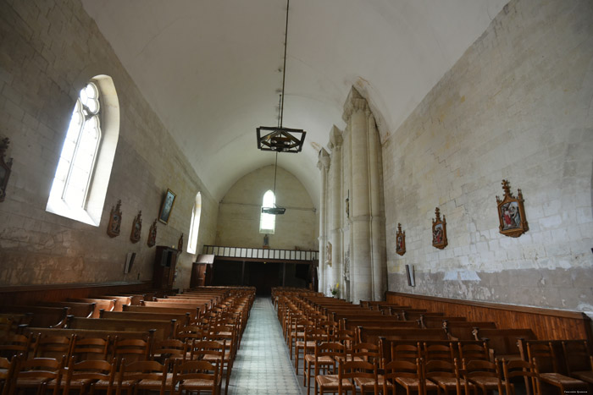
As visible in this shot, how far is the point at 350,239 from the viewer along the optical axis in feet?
42.9

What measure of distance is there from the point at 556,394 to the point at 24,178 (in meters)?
8.76

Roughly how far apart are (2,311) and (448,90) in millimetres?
10432

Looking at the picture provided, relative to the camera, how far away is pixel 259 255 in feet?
78.0

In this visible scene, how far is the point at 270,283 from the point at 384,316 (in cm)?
2081

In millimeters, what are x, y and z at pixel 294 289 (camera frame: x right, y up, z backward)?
(-133, -5813, -19750)

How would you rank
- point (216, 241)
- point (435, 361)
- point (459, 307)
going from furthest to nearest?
point (216, 241) → point (459, 307) → point (435, 361)

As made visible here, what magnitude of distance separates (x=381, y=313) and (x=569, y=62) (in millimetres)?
6222

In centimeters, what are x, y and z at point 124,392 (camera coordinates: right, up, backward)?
(-189, -216, -346)

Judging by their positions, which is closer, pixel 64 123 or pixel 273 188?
pixel 64 123

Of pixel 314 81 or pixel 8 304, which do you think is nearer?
pixel 8 304

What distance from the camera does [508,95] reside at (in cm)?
625

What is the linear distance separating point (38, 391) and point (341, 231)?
1433 centimetres

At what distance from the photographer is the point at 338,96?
14.5 m

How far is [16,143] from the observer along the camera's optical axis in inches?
216

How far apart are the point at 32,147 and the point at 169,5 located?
18.2 ft

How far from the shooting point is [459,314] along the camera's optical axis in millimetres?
7180

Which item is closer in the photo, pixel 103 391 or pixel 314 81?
pixel 103 391

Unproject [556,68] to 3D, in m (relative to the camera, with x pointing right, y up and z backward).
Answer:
(4.37, 2.17, -5.26)

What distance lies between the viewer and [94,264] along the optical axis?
27.0 ft

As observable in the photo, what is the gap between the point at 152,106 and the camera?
35.8 ft

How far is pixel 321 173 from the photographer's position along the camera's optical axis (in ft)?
66.0

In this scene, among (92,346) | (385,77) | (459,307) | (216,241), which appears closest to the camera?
(92,346)
